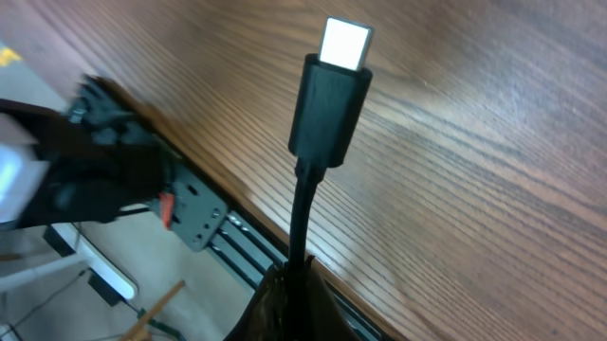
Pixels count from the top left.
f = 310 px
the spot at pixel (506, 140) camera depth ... 252 millimeters
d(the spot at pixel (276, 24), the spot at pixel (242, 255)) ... 238 millimeters
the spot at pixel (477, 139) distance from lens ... 259 millimeters
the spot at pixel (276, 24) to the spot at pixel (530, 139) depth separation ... 59 millimeters
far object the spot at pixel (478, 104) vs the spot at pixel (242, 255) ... the spot at pixel (242, 255)
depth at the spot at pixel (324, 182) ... 304 millimeters
